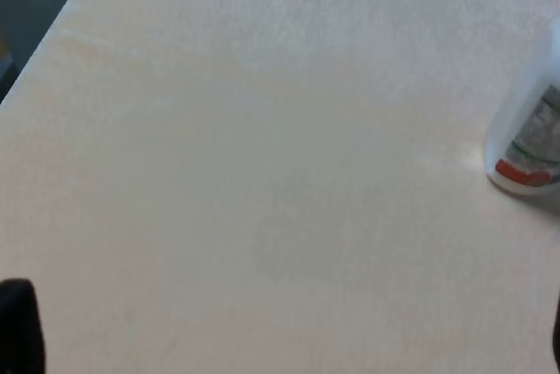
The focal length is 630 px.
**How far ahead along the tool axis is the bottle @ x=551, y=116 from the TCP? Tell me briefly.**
The axial distance from the jaws to the bottle @ x=551, y=116 is 24.2cm.

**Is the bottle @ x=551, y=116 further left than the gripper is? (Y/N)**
N

